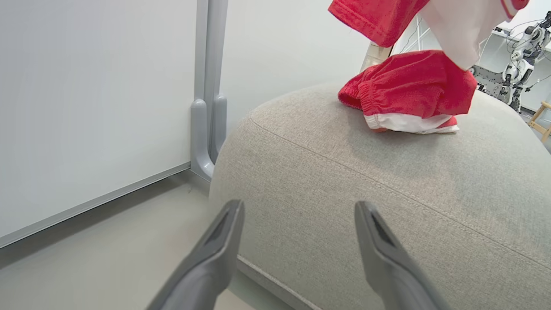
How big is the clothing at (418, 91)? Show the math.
Real size ≈ 17.2 cm
Edge pixels: (339, 91), (473, 91)
Size in the image = 473 − 339 = 134 px
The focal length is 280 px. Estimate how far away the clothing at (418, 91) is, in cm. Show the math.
Distance = focal length × real size ÷ size in the image = 280 × 17.2 ÷ 134 = 35.9 cm
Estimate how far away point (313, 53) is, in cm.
94.5
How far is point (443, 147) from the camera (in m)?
0.375
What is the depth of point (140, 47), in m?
0.461
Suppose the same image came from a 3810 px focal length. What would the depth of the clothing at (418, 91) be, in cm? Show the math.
Distance = focal length × real size ÷ size in the image = 3810 × 17.2 ÷ 134 = 489.0 cm
